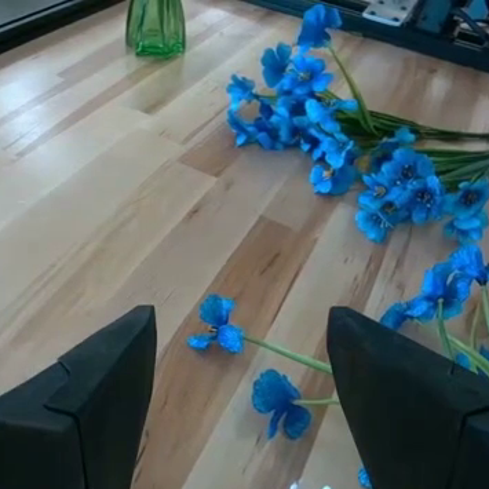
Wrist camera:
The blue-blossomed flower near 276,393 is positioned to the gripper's right.
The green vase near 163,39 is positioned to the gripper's left.
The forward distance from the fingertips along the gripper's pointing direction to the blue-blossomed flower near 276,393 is 7.9cm.
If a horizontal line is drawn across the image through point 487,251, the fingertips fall below it.
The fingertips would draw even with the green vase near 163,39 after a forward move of 41.6cm.
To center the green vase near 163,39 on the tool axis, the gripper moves 5.7cm to the left and 10.7cm up.
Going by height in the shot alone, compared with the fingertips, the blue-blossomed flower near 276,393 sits lower.
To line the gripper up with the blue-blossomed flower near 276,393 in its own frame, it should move 2.2cm to the right and 7.9cm down.
